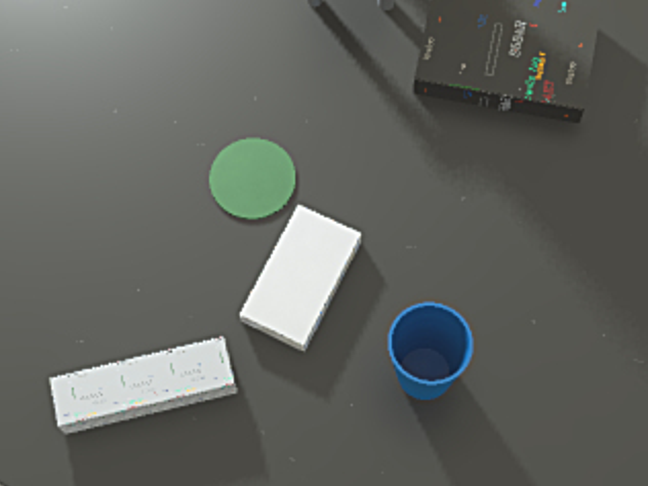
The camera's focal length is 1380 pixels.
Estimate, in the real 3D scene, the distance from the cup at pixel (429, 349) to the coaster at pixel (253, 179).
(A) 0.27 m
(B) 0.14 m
A
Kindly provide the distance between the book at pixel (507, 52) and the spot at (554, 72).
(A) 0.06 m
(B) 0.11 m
A
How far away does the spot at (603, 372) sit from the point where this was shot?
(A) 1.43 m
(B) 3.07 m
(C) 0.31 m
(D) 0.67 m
A
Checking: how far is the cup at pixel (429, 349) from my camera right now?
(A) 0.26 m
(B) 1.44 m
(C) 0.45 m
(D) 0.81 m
B
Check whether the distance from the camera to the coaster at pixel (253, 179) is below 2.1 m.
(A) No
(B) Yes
B
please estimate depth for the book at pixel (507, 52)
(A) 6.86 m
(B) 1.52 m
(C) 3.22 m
B
